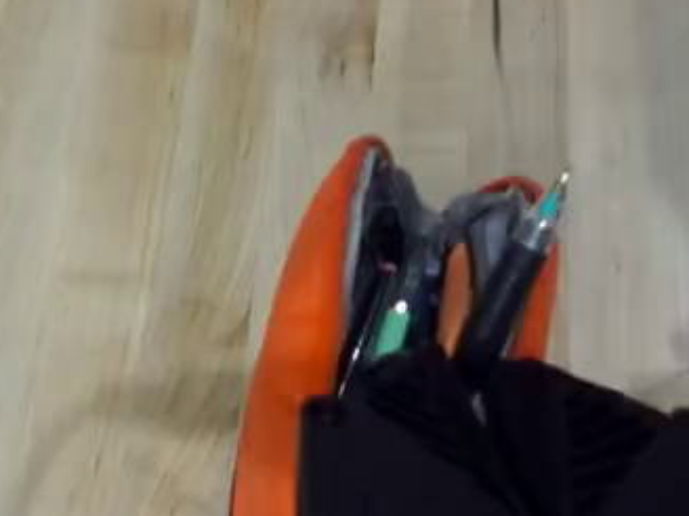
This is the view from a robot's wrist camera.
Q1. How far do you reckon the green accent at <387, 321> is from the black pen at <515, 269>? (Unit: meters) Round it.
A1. 0.11 m.

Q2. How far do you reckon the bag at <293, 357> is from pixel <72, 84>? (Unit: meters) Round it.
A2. 0.22 m.

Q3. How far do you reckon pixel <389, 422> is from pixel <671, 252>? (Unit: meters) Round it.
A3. 0.23 m.

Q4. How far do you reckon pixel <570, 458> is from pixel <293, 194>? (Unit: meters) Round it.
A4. 0.22 m.

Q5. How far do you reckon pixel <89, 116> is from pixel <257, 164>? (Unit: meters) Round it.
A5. 0.09 m.

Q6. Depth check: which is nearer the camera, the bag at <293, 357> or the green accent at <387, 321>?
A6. The bag.

